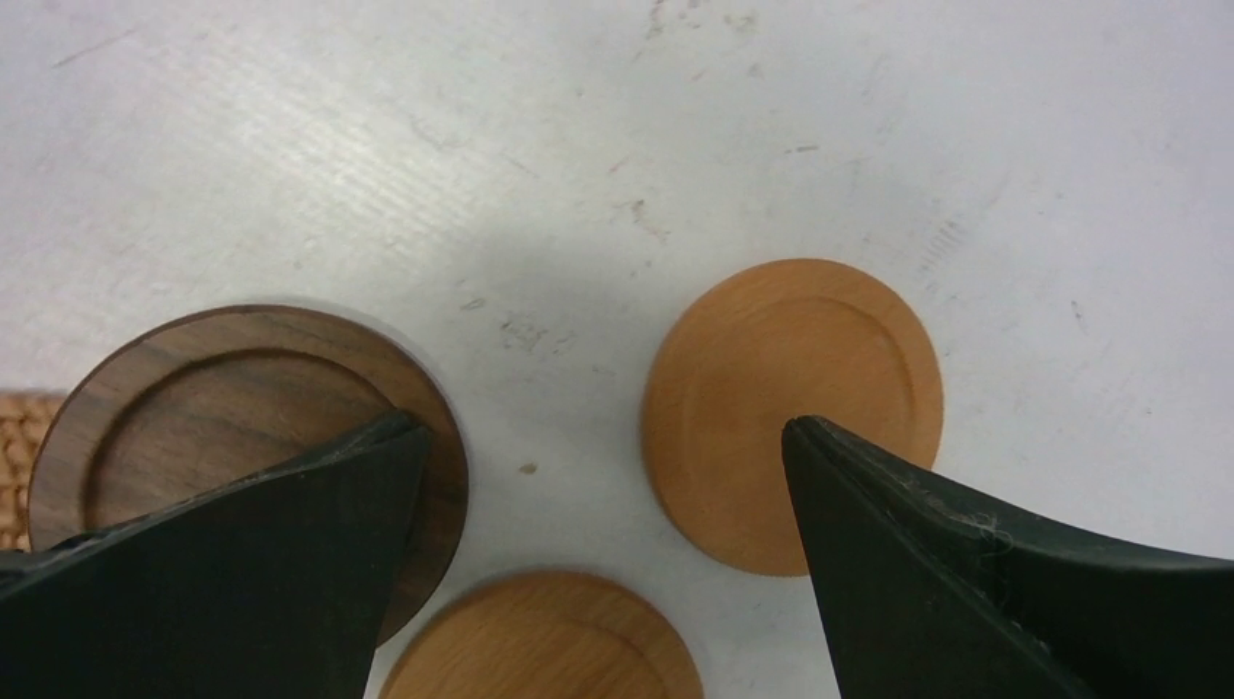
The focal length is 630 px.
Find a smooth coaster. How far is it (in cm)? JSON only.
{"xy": [799, 341], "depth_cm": 17.4}
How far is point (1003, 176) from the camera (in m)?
0.186
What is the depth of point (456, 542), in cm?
15.9
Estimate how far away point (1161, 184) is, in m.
0.199
